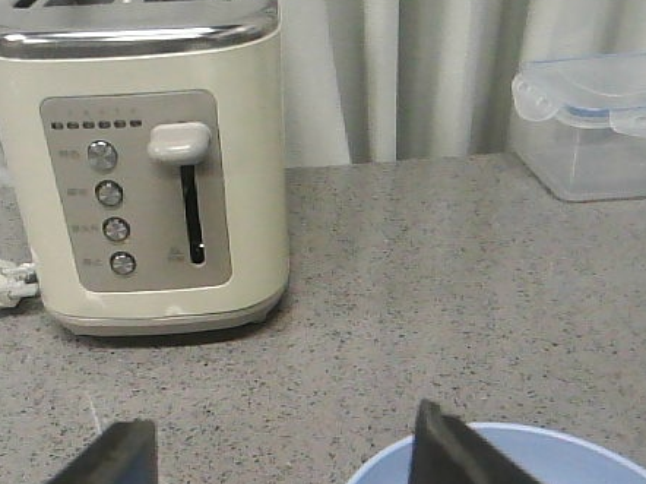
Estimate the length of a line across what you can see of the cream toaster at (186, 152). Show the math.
Actual span ≈ 14.0 cm
Edge pixels: (7, 160), (283, 148)
Span in pixels = √((283 - 7)² + (160 - 148)²) = 276 px
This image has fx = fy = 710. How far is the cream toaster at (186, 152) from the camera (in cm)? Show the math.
Distance from the camera = focal length × actual span / span in pixels = 710 × 14.0 / 276 = 36.0 cm
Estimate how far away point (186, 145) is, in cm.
32.9
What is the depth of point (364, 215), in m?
0.554
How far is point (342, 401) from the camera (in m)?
0.381
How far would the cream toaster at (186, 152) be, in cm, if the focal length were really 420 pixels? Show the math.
Distance from the camera = focal length × actual span / span in pixels = 420 × 14.0 / 276 = 21.3 cm
